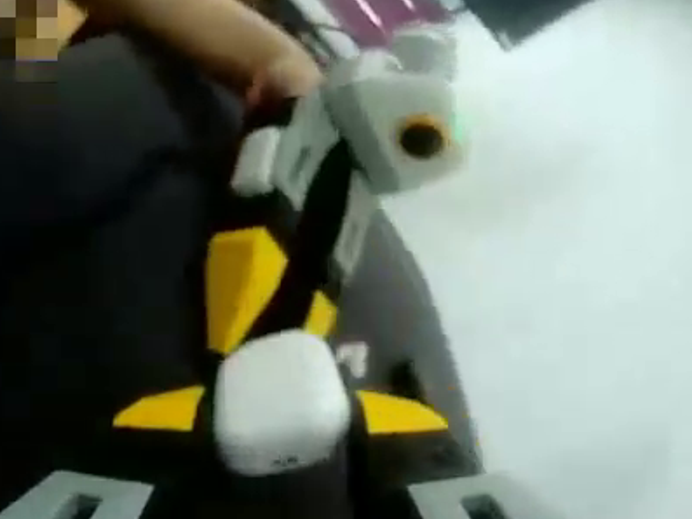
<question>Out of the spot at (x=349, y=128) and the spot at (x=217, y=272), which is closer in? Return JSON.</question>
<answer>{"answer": "spot at (x=217, y=272)"}</answer>
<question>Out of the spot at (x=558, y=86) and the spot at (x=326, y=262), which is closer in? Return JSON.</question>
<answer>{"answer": "spot at (x=326, y=262)"}</answer>
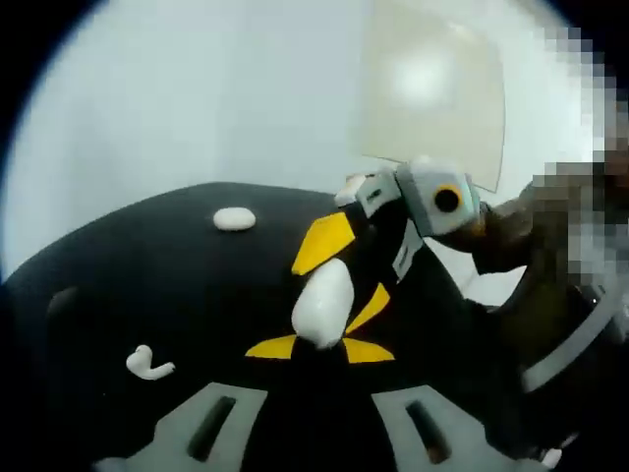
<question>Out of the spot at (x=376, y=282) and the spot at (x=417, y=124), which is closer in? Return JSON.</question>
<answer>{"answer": "spot at (x=376, y=282)"}</answer>
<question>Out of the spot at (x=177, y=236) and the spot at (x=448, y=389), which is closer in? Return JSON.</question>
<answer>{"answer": "spot at (x=448, y=389)"}</answer>
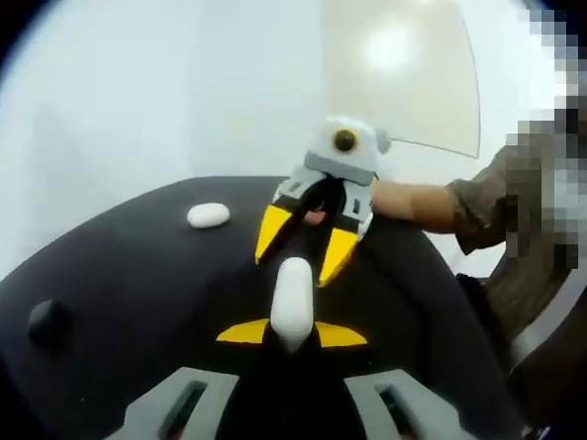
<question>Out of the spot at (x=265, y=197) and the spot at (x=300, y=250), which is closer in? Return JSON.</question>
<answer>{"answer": "spot at (x=300, y=250)"}</answer>
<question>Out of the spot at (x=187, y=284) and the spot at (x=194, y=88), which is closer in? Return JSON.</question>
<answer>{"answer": "spot at (x=187, y=284)"}</answer>
